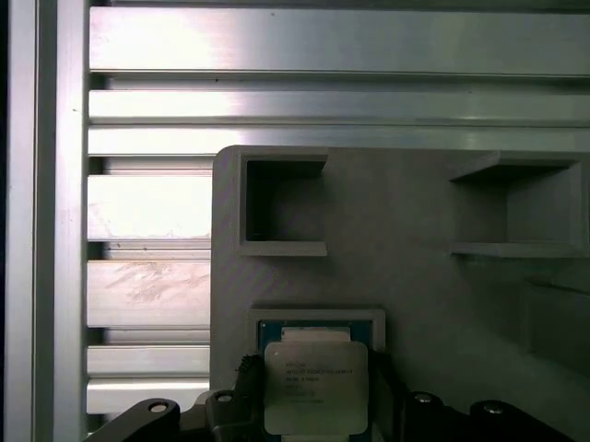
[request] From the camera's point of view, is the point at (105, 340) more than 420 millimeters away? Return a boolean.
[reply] false
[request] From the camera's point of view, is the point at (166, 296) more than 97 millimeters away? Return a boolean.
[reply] true
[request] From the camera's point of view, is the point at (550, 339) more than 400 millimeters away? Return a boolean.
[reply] false
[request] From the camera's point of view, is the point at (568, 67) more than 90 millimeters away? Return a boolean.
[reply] true
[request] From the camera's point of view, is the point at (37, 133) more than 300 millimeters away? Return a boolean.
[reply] false
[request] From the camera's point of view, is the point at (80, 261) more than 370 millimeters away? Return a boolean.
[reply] false
